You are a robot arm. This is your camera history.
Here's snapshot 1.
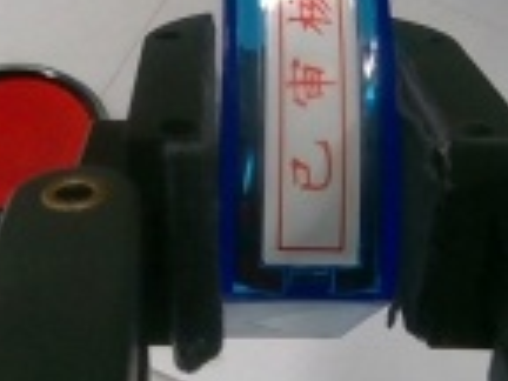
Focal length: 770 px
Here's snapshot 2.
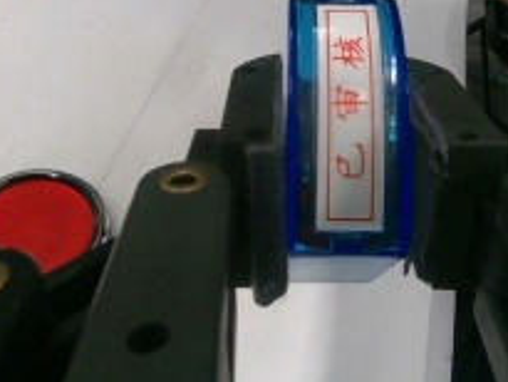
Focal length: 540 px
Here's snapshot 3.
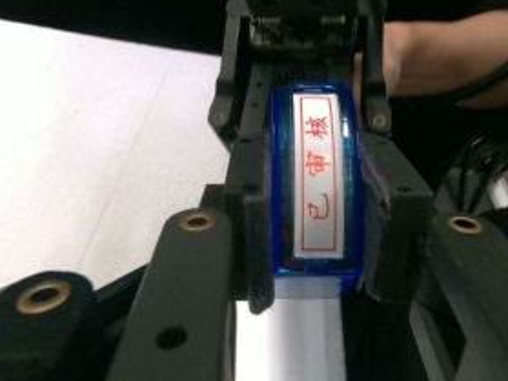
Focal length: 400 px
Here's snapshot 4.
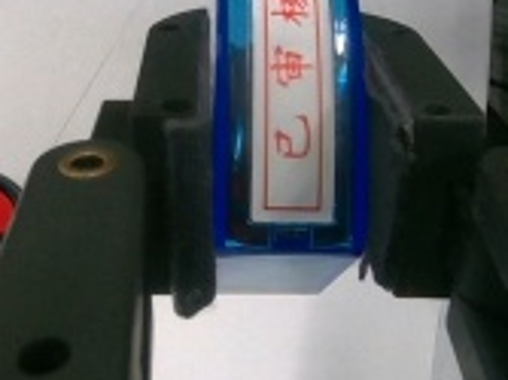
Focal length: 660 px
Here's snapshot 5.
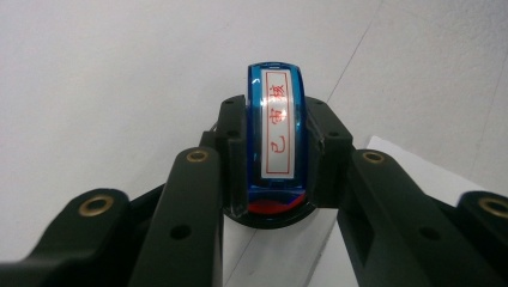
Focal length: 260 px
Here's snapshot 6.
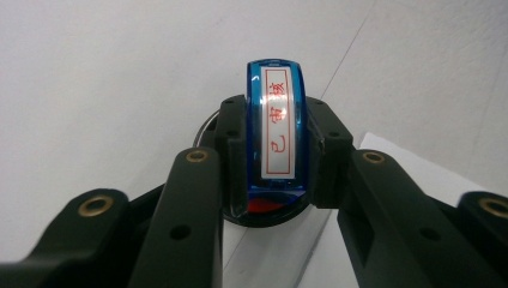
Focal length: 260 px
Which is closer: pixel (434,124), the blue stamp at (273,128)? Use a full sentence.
In this photo, of pixel (434,124) and the blue stamp at (273,128), the one closer to the camera is the blue stamp at (273,128).

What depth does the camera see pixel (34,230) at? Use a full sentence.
The depth of pixel (34,230) is 13.2 centimeters.

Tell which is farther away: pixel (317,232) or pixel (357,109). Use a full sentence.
Between pixel (317,232) and pixel (357,109), the greater distance from the camera belongs to pixel (357,109).

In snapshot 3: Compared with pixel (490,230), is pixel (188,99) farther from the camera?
yes

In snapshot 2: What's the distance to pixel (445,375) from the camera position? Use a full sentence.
The camera is separated from pixel (445,375) by 26.0 centimeters.

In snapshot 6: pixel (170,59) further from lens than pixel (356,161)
yes

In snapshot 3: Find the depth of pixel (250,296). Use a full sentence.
Along the camera's viewing axis, pixel (250,296) is 9.2 centimeters out.

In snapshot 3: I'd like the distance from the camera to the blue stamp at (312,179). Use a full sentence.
Relative to the camera, the blue stamp at (312,179) sits at a depth of 9.3 centimeters.

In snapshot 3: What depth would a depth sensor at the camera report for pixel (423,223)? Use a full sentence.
The photo places pixel (423,223) at a depth of 8.3 centimeters.

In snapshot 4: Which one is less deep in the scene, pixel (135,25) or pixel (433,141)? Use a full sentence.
When pixel (135,25) and pixel (433,141) are compared by distance to the camera, the closer is pixel (433,141).

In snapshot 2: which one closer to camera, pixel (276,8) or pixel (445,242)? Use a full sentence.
Comparing how far pixel (276,8) and pixel (445,242) are from the camera, the nearer is pixel (445,242).

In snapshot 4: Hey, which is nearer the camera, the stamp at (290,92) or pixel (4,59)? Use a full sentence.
For the stamp at (290,92) versus pixel (4,59), closer to the camera is the stamp at (290,92).

